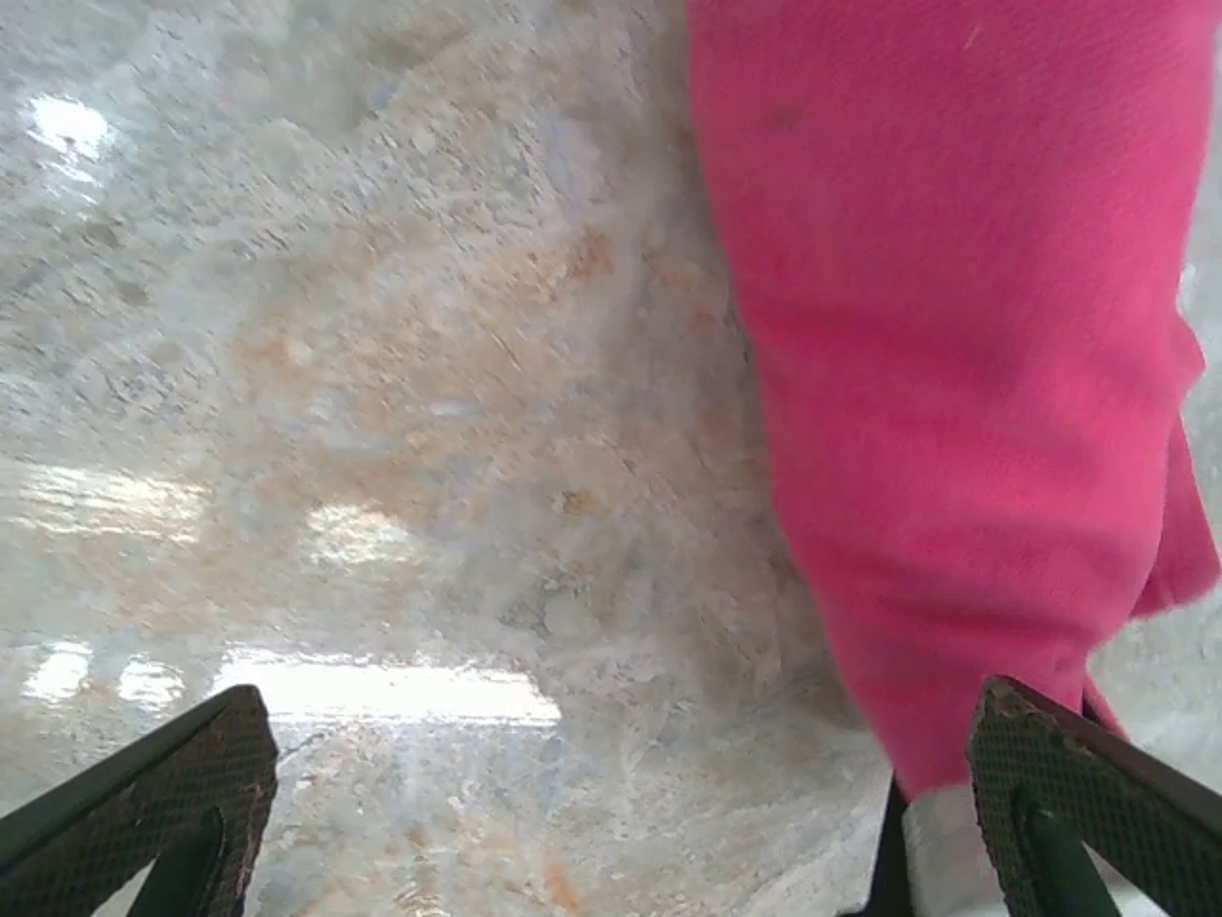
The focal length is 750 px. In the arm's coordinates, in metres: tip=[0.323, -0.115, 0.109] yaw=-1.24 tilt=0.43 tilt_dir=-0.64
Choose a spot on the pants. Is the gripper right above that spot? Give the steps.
Pants: at (955, 363)
Where the gripper would land: (476, 510)
Offset right in the image ≈ 0.079 m
Offset up in the image ≈ 0.040 m
Image right, in the arm's axes = (cos(yaw), sin(yaw)) = (cos(-1.24), sin(-1.24)) = (0.325, -0.946)
Image up, in the arm's axes = (-sin(yaw), cos(yaw)) = (0.946, 0.325)
Move = offset right * image right + offset up * image up = 0.079 * (0.325, -0.946) + 0.040 * (0.946, 0.325) = (0.064, -0.062) m
New position = tip + move = (0.323, -0.115) + (0.064, -0.062) = (0.387, -0.177) m
Distance to move = sqrt(0.064^2 + (-0.062)^2) = 0.089 m
Lined up (within 0.02 m)? 0.089 >= 0.02, so no
